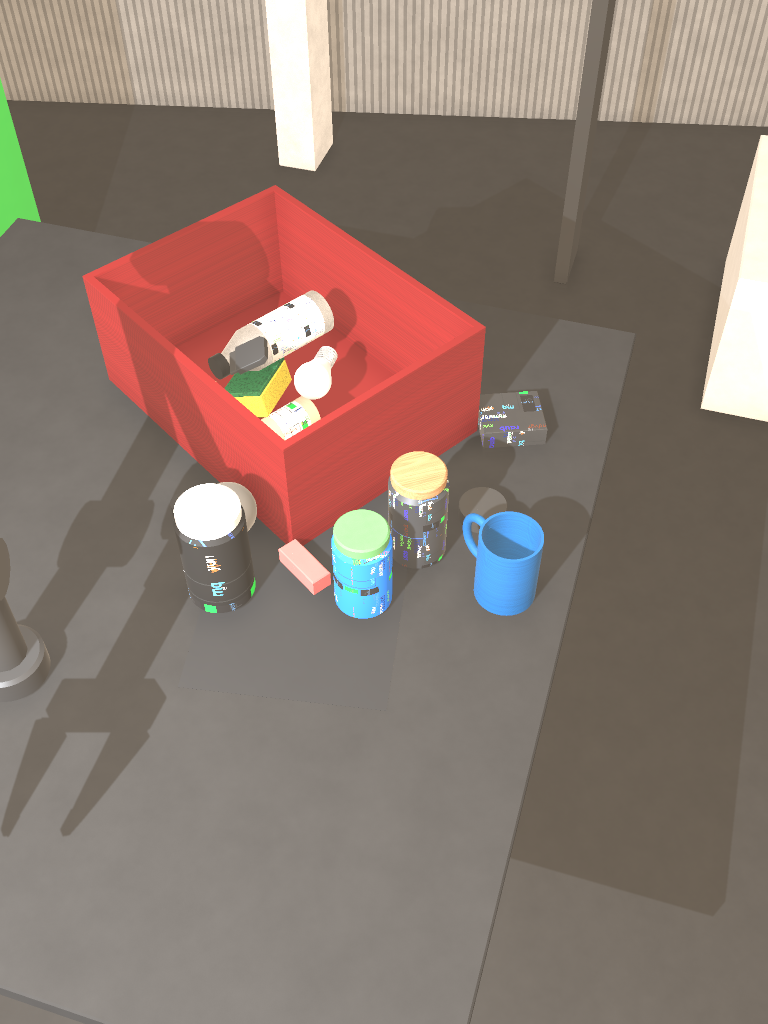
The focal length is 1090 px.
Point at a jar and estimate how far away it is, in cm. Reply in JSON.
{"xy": [418, 509], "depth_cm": 117.2}
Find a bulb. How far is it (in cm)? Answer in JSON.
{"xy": [316, 374], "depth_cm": 134.7}
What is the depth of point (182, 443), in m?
1.379
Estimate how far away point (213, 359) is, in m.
1.329
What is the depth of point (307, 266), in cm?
150.1
